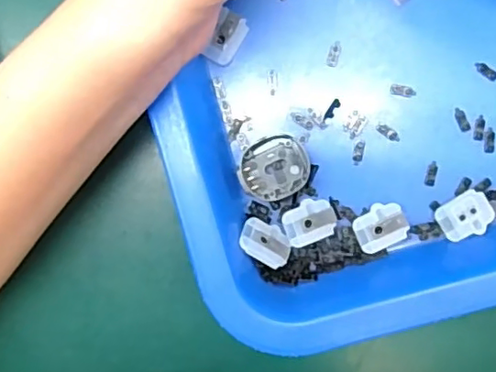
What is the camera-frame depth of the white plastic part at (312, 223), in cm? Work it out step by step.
Edge pixels: (284, 231), (334, 211)
True size parallel to the image plane ≈ 2.2 cm
Apparent size = √((334 − 284)² + (231 − 211)²) = 54 px
Focal length ≈ 600 px
Distance from the camera = focal length × true size ÷ apparent size = 600 × 2.2 ÷ 54 = 24.4 cm
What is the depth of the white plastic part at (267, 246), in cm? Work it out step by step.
Edge pixels: (240, 233), (290, 253)
True size parallel to the image plane ≈ 2.2 cm
Apparent size = √((290 − 240)² + (253 − 233)²) = 54 px
Distance from the camera = focal length × true size ÷ apparent size = 600 × 2.2 ÷ 54 = 24.4 cm
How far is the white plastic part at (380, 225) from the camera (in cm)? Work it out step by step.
Edge pixels: (356, 237), (404, 214)
True size parallel to the image plane ≈ 2.2 cm
Apparent size = √((404 − 356)² + (237 − 214)²) = 53 px
Distance from the camera = focal length × true size ÷ apparent size = 600 × 2.2 ÷ 53 = 24.9 cm
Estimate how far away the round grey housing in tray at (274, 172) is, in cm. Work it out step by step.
Edge pixels: (238, 168), (310, 168)
True size parallel to the image plane ≈ 3.0 cm
Apparent size = 310 − 238 = 72 px
Distance from the camera = focal length × true size ÷ apparent size = 600 × 3.0 ÷ 72 = 25.0 cm
